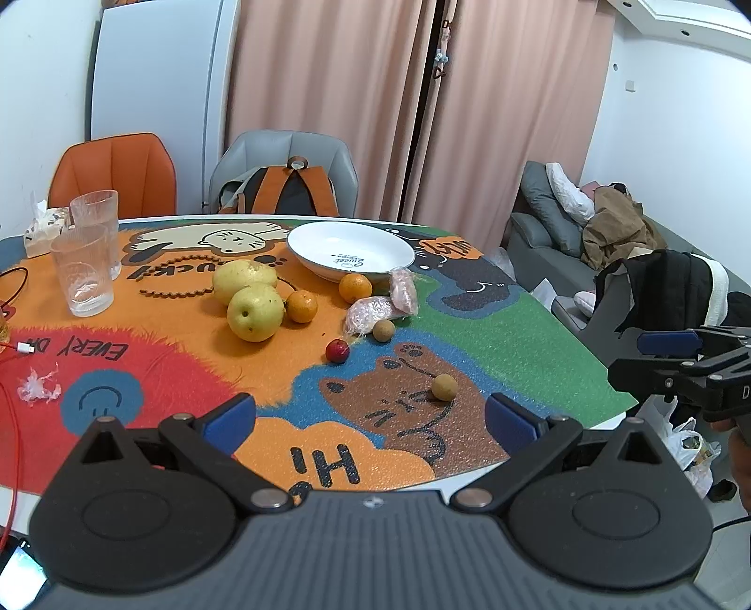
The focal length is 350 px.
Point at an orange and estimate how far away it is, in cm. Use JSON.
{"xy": [356, 286], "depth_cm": 45.6}
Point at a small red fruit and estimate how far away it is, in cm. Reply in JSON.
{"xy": [337, 350], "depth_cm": 36.4}
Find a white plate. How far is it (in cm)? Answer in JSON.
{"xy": [332, 248], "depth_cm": 60.0}
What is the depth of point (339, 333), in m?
0.416
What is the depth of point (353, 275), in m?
0.463
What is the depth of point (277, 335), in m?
0.393
